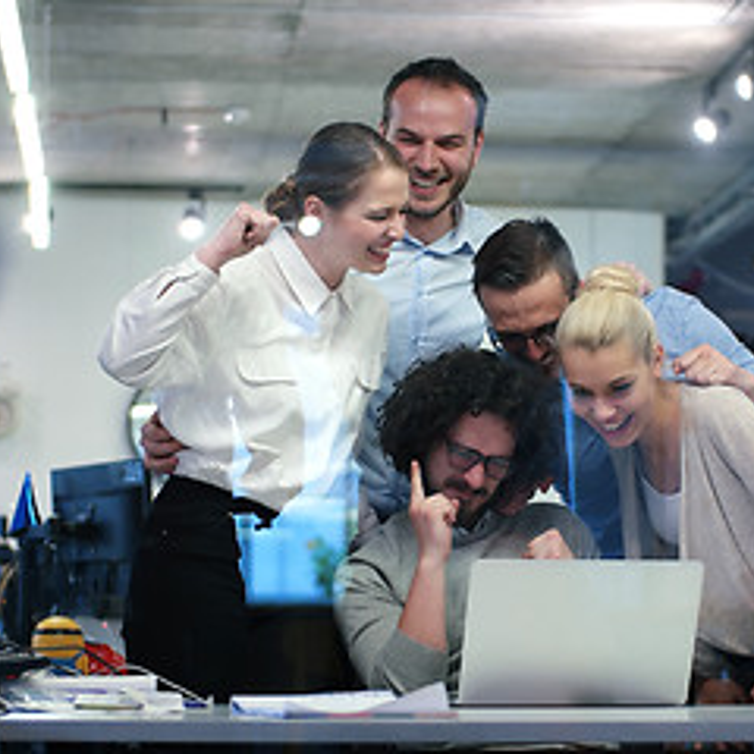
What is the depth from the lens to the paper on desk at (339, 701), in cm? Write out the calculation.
Edges: (229, 709), (450, 698)
Physical size across the view ≈ 38.2 cm
Size in pixels = sqrt((450 - 229)^2 + (709 - 698)^2) = 221 px
Focal length ≈ 1800 px
Distance from the camera = focal length * physical size / size in pixels = 1800 * 38.2 / 221 = 311.1 cm
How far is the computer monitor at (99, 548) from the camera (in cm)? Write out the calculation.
Edges: (100, 462), (96, 618)
Physical size across the view ≈ 38.9 cm
Size in pixels = sqrt((100 - 96)^2 + (618 - 462)^2) = 156 px
Distance from the camera = focal length * physical size / size in pixels = 1800 * 38.9 / 156 = 448.8 cm
